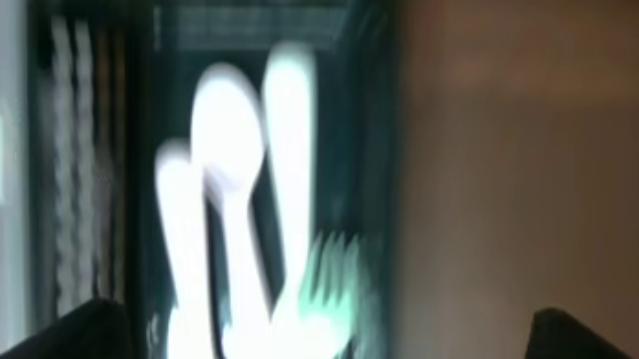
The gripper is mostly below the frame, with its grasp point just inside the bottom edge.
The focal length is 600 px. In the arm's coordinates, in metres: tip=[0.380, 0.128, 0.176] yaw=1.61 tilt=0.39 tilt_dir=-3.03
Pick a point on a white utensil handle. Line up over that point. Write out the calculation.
White utensil handle: at (290, 74)
Spot straight below the gripper: (338, 191)
Error right in the picture ≈ -0.023 m
Error up in the picture ≈ 0.055 m
Picture right, in the arm's axes = (cos(yaw), sin(yaw)) = (cos(1.61), sin(1.61)) = (-0.039, 0.999)
Picture up, in the arm's axes = (-sin(yaw), cos(yaw)) = (-0.999, -0.039)
Move = error right · picture right + error up · picture up = -0.023 · (-0.039, 0.999) + 0.055 · (-0.999, -0.039) = (-0.054, -0.025) m
Target = tip + move = (0.380, 0.128) + (-0.054, -0.025) = (0.326, 0.103) m
Length of the move = √((-0.054)² + (-0.025)²) = 0.060 m
Already lined up (within 0.02 m)? 0.060 ≥ 0.02, so no
